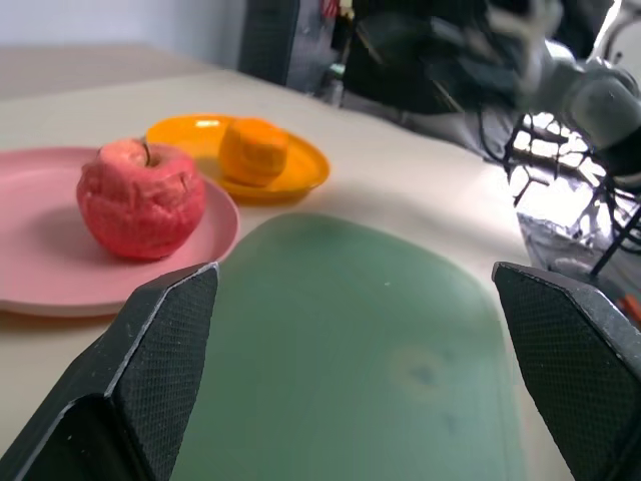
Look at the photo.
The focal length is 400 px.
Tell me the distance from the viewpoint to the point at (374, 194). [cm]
46.1 cm
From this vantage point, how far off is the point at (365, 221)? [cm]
39.5 cm
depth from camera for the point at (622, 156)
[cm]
34.5 cm
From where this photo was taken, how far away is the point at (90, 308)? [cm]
20.0 cm
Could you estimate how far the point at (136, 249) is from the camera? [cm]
24.7 cm
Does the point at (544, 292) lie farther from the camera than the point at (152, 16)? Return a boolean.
false
